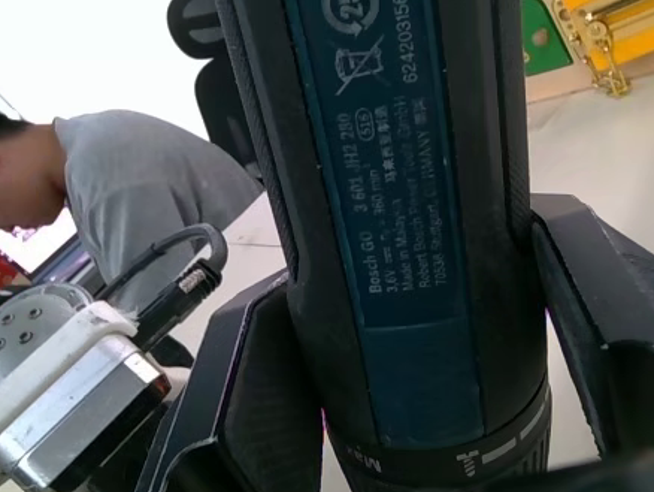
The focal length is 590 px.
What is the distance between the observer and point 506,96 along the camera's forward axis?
0.062 meters

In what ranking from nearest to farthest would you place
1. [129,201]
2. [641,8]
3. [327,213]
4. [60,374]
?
[327,213], [60,374], [641,8], [129,201]

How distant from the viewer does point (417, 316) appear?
0.071 meters

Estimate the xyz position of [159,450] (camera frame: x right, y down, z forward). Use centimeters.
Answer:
(-1.8, 2.2, 6.5)

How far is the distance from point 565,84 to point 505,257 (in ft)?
1.418

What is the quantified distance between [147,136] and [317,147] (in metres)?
0.953

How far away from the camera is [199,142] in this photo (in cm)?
99.6

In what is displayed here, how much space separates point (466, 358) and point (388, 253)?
0.058ft

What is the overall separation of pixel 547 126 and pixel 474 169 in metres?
0.401

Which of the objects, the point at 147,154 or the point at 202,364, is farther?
the point at 147,154

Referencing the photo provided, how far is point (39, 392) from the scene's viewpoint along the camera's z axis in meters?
0.160

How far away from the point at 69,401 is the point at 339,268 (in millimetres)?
117

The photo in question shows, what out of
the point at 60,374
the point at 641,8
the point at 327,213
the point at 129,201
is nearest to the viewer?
the point at 327,213

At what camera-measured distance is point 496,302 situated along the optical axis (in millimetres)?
71

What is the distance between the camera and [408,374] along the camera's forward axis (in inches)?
2.94

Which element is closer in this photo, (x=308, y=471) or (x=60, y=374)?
(x=308, y=471)

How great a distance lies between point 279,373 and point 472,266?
0.028m

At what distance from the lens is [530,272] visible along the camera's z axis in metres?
0.073

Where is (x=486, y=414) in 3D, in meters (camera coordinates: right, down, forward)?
(0.021, 0.022, 0.077)

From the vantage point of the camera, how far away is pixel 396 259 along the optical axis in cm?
6.7

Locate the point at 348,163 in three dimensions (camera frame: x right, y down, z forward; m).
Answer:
(0.002, -0.009, 0.063)

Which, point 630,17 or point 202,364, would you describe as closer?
point 202,364

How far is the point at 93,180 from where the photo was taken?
0.932 meters
